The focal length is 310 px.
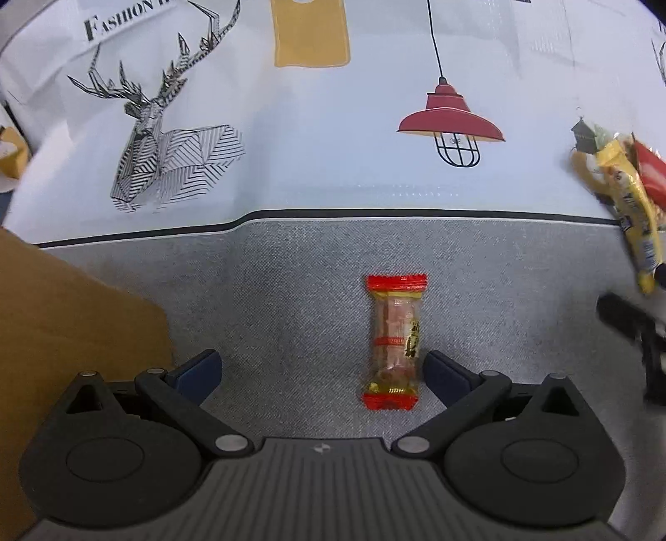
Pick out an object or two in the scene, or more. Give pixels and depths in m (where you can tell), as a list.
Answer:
- tablecloth [313,145]: 0.187 m
- brown cardboard box [63,325]: 0.088 m
- yellow bar [632,216]

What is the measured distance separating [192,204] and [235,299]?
7.5 centimetres

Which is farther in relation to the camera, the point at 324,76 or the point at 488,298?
the point at 324,76

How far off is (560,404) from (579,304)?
0.391ft

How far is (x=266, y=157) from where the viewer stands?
18.8 centimetres

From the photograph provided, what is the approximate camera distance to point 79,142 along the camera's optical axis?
23.7 centimetres

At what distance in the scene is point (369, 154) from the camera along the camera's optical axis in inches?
7.22

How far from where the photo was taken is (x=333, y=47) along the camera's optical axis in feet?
0.629

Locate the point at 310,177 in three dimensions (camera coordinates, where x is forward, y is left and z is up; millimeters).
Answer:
(183, 9, 61)

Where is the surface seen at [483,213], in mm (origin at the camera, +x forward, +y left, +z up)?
(169, -97, 39)

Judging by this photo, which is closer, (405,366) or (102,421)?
(102,421)

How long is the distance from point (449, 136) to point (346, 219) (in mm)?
96

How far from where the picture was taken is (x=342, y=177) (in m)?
0.182

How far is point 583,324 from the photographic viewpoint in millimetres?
140

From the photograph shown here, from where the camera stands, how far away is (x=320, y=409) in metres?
0.147

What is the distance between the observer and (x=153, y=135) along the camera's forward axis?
0.694 feet

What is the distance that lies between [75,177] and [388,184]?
0.302m

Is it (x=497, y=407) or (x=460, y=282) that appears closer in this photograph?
(x=497, y=407)
